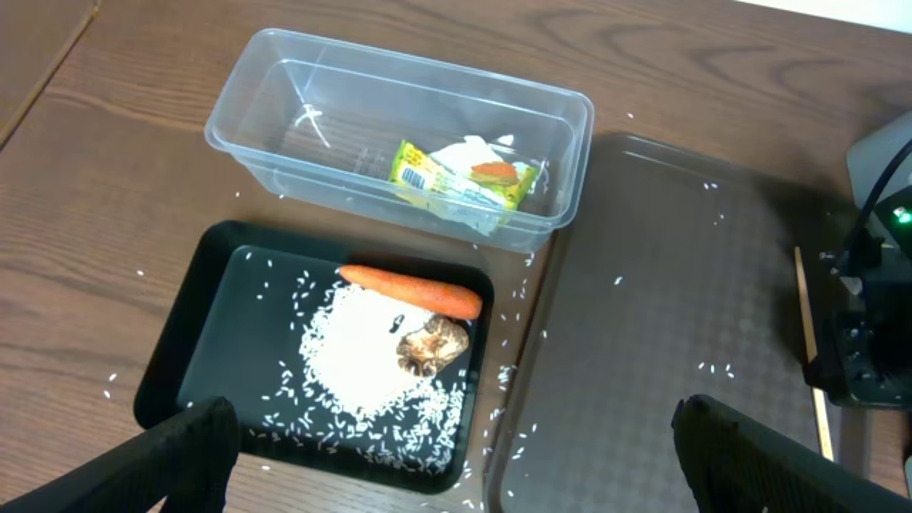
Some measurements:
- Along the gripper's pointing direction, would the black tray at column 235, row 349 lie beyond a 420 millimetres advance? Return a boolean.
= false
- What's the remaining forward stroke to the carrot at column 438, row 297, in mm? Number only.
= 284
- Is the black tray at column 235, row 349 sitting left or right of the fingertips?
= left
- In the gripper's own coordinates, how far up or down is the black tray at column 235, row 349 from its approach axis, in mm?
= down by 188
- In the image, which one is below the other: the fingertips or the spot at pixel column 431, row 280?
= the fingertips
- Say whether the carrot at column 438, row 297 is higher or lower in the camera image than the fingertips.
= higher
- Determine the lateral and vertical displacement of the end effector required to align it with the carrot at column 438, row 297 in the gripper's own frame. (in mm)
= left by 19 and down by 142
